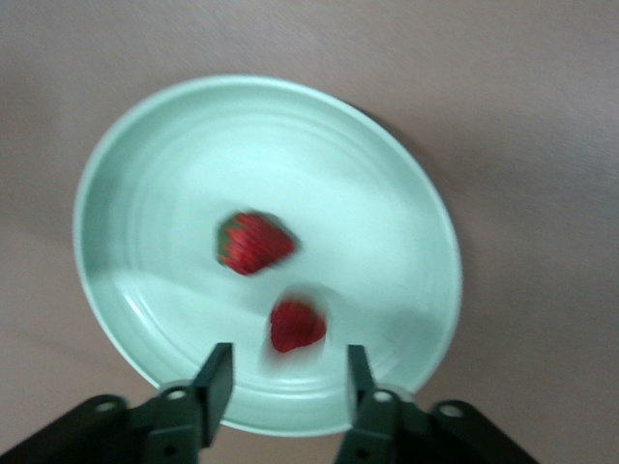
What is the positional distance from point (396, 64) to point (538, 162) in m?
0.079

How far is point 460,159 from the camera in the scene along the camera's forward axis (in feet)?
0.578

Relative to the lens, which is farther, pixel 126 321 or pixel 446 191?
pixel 126 321

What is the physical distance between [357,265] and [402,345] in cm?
5.0

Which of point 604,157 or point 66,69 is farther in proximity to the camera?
point 66,69

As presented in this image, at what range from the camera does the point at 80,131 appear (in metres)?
0.205

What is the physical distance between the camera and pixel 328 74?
0.173 m

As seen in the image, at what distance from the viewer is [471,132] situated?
171mm

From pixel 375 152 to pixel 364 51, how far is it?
0.045 metres

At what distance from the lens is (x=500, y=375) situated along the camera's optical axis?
0.214 m

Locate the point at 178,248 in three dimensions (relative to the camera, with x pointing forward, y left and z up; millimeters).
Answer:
(213, 76, -7)

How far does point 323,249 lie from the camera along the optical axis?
0.651 ft

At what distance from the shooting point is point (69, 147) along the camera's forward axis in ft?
0.688

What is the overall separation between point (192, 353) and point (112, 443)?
0.134m

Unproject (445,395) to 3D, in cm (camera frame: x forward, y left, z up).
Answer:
(22.6, -8.1, -9.7)

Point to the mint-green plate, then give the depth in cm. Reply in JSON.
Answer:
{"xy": [145, 174], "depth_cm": 19.3}

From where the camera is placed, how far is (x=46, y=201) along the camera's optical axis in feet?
0.739

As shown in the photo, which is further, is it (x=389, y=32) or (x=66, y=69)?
(x=66, y=69)
